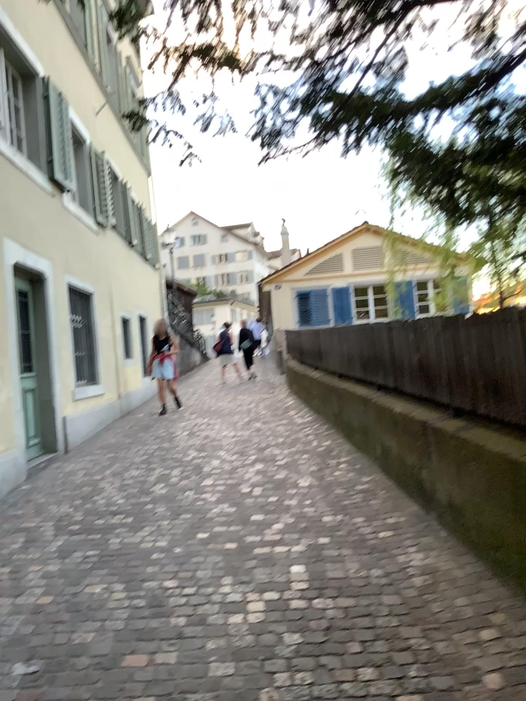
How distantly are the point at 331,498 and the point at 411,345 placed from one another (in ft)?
4.37

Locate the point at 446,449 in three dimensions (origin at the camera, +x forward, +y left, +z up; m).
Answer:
(3.68, -1.16, -0.67)

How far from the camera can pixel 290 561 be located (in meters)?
3.36

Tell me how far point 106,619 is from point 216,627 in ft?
1.79

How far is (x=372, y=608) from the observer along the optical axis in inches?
109

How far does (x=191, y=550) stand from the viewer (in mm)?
3584

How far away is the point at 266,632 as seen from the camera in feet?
8.54

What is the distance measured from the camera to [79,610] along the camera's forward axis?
2.89 meters

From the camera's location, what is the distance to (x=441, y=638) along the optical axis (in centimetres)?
249

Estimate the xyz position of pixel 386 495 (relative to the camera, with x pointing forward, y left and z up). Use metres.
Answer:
(4.50, -0.96, -1.18)

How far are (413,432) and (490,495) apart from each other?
1.35 m

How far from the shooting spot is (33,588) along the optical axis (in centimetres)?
316

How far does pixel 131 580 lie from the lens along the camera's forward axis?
3191 millimetres

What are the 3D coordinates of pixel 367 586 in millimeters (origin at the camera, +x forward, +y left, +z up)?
(2998, -541, -1248)

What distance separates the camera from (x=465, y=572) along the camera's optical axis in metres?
3.06
